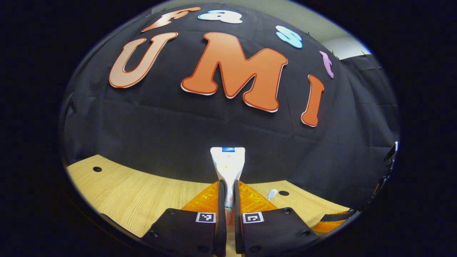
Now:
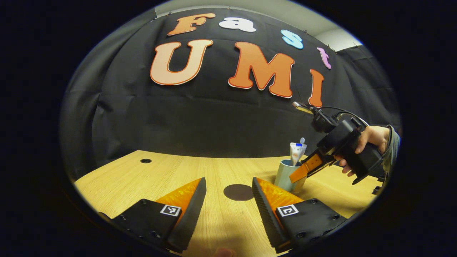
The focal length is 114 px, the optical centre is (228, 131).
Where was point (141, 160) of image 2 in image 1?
[94, 168]
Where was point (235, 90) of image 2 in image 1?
[191, 97]
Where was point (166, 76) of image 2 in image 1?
[119, 77]
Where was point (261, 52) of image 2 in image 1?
[239, 45]
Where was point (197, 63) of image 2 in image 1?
[150, 61]
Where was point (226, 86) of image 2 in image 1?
[178, 91]
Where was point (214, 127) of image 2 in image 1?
[160, 146]
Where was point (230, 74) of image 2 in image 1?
[187, 73]
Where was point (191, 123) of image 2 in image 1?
[135, 136]
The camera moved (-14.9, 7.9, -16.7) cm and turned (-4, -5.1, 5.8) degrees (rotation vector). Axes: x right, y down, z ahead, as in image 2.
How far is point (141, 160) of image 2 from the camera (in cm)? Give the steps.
In image 1: (94, 168)
Lens distortion: too large to triangulate
Depth ≈ 40.8 cm
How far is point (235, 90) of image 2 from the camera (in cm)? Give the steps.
In image 1: (191, 97)
Lens distortion: too large to triangulate
Depth ≈ 52.5 cm
